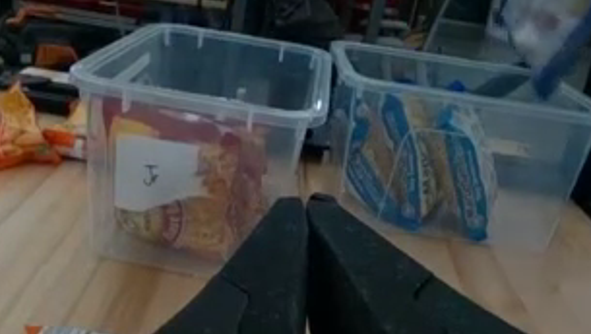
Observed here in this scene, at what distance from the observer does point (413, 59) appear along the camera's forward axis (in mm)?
714

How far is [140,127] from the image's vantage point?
0.446 m

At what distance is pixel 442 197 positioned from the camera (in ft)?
2.046

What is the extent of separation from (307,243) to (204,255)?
0.420 m

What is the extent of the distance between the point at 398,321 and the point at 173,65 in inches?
23.64

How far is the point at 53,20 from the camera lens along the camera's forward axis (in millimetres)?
2612

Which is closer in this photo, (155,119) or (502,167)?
(155,119)

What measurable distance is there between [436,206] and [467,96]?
0.387ft

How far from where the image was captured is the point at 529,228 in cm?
63.6

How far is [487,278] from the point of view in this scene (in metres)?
0.581

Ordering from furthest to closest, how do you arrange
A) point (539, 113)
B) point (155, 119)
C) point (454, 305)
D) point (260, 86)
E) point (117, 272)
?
point (260, 86) → point (539, 113) → point (117, 272) → point (155, 119) → point (454, 305)

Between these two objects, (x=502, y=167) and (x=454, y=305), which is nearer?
(x=454, y=305)

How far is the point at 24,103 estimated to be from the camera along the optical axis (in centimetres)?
66.6

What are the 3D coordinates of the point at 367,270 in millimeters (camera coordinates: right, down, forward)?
(9, 13, 78)

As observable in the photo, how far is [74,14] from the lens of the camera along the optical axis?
9.419 feet

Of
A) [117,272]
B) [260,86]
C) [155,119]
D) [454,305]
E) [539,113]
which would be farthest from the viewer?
[260,86]

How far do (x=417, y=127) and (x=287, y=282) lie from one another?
1.748 ft

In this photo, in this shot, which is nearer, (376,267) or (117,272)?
(376,267)

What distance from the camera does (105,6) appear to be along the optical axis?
3.106 m

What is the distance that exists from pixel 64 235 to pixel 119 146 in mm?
119

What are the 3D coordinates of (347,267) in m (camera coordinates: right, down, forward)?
(0.006, 0.012, 0.080)

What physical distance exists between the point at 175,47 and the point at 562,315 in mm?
432

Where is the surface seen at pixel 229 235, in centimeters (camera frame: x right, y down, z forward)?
(-5.1, 5.2, 48.7)
